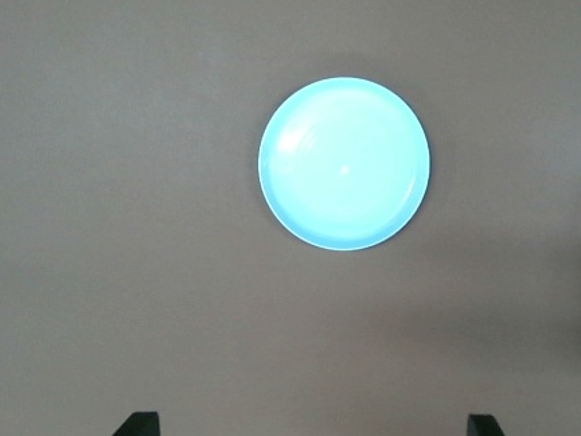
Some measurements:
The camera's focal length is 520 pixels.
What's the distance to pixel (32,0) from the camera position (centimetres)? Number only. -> 61.0
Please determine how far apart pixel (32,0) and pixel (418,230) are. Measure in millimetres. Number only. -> 493
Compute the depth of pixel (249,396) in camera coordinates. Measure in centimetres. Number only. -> 61.9
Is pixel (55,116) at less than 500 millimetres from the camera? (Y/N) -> N
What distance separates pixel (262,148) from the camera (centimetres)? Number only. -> 57.7
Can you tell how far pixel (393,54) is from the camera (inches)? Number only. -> 22.4
